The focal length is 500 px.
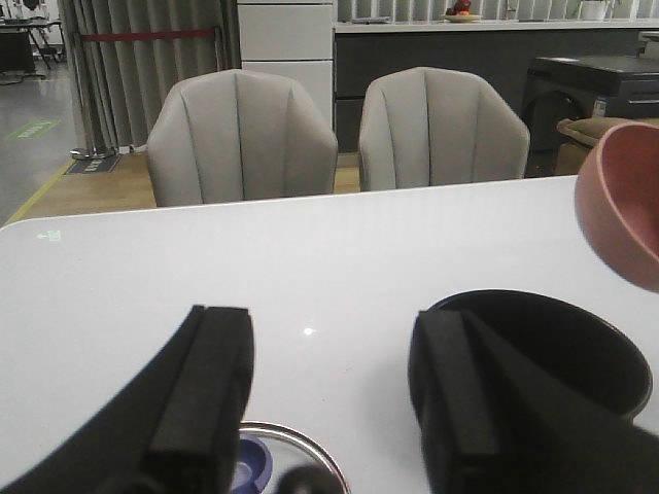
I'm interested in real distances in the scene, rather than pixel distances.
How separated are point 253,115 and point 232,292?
80.1 cm

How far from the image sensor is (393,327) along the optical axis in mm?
567

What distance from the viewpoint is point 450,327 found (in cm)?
10.1

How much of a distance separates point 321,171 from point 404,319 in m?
0.77

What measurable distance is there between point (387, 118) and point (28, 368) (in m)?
1.05

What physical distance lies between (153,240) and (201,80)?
0.68m

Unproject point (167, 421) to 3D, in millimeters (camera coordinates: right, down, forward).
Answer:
(-25, 30, 77)

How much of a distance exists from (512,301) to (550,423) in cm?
41.3

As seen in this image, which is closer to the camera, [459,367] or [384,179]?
[459,367]

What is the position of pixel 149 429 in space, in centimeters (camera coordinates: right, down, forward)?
(-2.6, 2.9, 7.3)

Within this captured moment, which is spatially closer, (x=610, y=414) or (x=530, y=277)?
(x=610, y=414)

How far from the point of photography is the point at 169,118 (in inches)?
48.90

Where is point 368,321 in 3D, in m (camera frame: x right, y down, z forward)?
(0.043, 0.112, 0.578)

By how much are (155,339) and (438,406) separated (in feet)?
1.70

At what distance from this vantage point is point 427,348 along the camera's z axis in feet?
0.32

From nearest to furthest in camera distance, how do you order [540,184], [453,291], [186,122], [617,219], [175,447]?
1. [175,447]
2. [617,219]
3. [453,291]
4. [540,184]
5. [186,122]

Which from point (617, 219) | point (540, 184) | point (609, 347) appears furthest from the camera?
point (540, 184)

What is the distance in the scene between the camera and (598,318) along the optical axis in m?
0.42

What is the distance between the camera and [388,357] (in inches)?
20.37

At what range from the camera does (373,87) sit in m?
1.38

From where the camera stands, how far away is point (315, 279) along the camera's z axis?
668 mm

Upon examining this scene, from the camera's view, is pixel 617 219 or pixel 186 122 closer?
pixel 617 219

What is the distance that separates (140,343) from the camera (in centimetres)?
54.5
